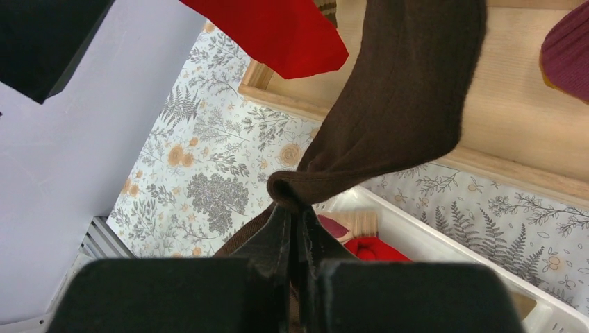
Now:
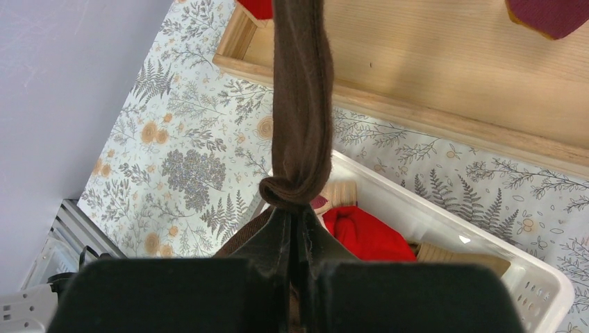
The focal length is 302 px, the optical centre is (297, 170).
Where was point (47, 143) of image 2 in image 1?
[82, 164]
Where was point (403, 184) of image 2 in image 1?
[424, 215]
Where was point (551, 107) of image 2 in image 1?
[576, 144]
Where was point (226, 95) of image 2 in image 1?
[249, 122]
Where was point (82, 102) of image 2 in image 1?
[114, 125]
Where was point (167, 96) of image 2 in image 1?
[194, 121]
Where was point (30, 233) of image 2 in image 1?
[62, 248]
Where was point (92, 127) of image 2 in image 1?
[122, 148]
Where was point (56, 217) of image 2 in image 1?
[86, 233]
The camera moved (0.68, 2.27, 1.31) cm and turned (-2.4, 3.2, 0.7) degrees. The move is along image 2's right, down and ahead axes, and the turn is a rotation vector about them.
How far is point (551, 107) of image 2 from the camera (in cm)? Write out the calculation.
Match in image 1: (576, 144)
Lens distortion: small
Without the rotation = (576, 144) rotated by (2.4, -3.2, -0.7) degrees = (547, 130)
Parallax in y = 130 - 107 = 23 px
Pixels from centre = 130 - 170 = -40 px
Depth = (focal length · move down - pixels from centre · move ahead) / parallax = (302 · 2.27 - (-40) · 1.31) / 23 = (685.54 - (-52.4)) / 23 = 737.94 / 23 = 32.1 cm
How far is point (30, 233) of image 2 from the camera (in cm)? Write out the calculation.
Match in image 1: (62, 248)
Lens distortion: small
Without the rotation = (62, 248) rotated by (2.4, -3.2, -0.7) degrees = (37, 241)
Parallax in y = 241 - 233 = 8 px, too small to triangulate
Depth ≈ 66.3 cm
